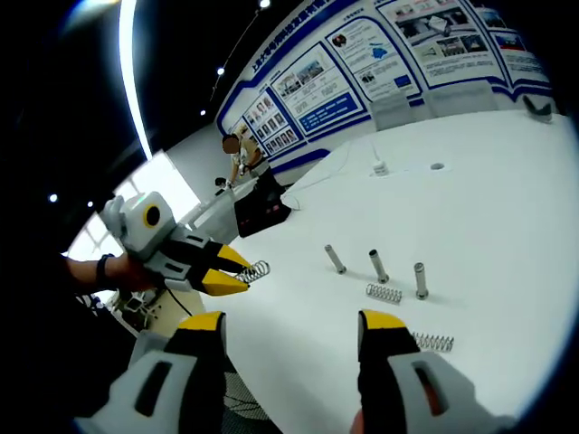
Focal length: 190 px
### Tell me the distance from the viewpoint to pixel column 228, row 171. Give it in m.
Close to 4.49 meters.

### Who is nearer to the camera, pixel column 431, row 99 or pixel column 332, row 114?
Pixel column 431, row 99 is nearer the lens.

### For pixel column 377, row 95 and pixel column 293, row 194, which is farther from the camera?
pixel column 377, row 95

